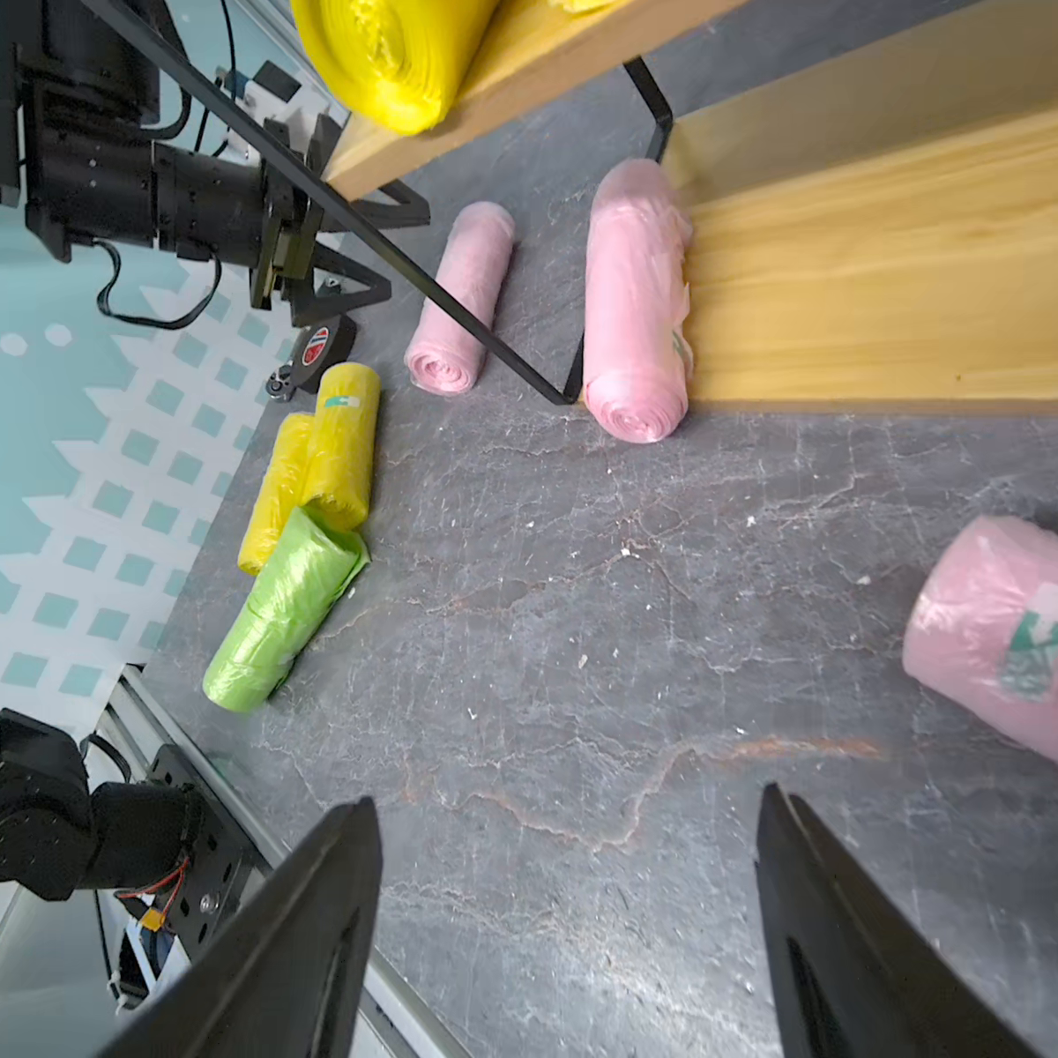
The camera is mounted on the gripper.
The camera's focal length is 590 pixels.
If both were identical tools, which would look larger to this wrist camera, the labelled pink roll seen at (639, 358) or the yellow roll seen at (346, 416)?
the labelled pink roll
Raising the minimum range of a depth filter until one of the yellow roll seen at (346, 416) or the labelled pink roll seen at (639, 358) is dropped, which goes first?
the labelled pink roll
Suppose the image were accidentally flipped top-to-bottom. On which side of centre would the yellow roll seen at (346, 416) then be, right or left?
left
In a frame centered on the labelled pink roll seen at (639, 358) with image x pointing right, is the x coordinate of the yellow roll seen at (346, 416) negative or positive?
negative
